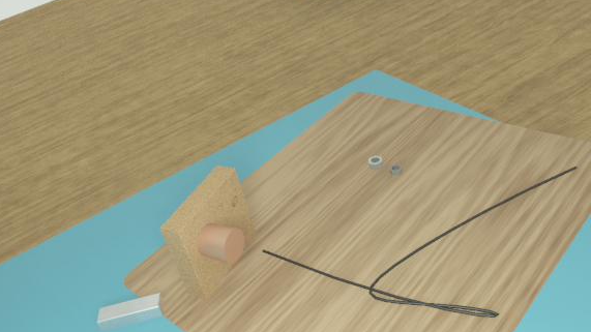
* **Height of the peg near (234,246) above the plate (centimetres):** 3.7 centimeters
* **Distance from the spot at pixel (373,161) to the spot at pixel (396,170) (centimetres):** 4.5 centimeters
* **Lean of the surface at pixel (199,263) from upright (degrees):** 0°
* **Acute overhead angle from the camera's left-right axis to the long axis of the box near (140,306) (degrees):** 9°
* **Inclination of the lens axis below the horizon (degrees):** 35°
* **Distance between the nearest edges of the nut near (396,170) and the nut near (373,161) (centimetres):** 1.6 centimeters
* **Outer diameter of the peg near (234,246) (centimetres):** 4.0 centimeters
